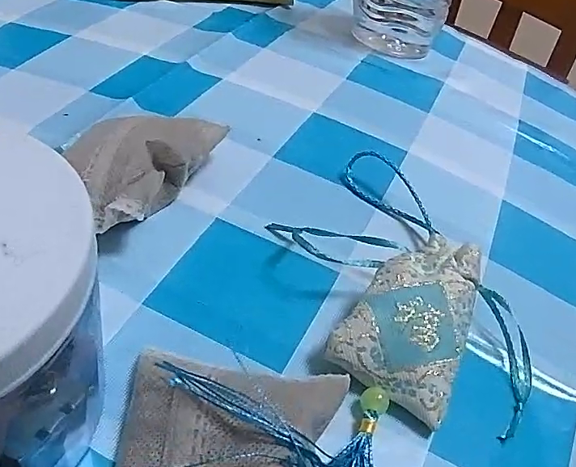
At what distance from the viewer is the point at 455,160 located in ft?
1.064

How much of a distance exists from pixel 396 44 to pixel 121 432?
33.7 centimetres

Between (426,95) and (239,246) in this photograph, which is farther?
(426,95)

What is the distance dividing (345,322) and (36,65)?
0.792 feet

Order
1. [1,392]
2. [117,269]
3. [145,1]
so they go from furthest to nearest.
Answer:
1. [145,1]
2. [117,269]
3. [1,392]

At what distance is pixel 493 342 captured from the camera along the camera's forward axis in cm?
22.8

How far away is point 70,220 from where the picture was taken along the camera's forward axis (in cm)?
13.2

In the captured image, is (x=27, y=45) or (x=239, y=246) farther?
(x=27, y=45)

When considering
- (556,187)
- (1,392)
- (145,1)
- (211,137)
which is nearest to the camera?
(1,392)

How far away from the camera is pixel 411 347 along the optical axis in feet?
0.633

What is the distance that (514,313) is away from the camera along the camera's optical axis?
0.800 ft

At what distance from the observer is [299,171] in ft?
0.927

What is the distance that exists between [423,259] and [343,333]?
0.046m

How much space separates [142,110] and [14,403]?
0.696 feet

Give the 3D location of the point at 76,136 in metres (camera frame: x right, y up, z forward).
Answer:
(-0.097, 0.049, 0.270)

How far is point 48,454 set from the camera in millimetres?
137

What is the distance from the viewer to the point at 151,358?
184mm

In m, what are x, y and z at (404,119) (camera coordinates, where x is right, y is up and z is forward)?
(0.068, 0.068, 0.345)

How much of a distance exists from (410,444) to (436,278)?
0.059 meters

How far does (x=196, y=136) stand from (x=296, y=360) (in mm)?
107

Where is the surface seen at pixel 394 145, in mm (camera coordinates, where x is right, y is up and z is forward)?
(57, 48, 320)

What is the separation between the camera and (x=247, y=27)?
401 mm

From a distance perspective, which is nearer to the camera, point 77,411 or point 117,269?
point 77,411
